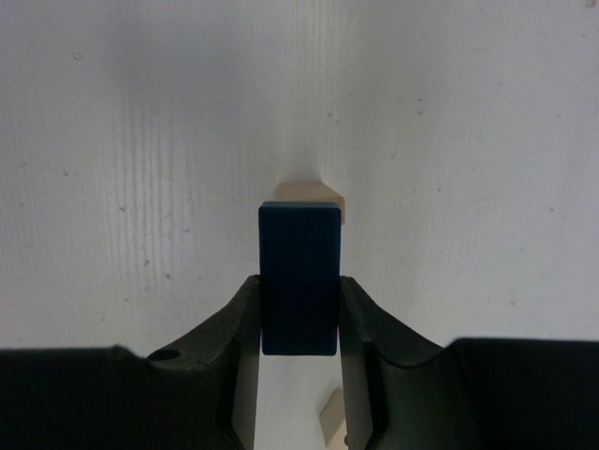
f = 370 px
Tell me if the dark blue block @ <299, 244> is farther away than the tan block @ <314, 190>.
nope
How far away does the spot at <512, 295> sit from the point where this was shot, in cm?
about 27.5 cm
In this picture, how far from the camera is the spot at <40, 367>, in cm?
about 3.3 cm
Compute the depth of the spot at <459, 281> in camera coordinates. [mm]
about 265 mm
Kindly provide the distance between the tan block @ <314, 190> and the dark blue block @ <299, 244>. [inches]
about 3.6 in
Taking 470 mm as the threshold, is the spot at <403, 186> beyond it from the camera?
nope
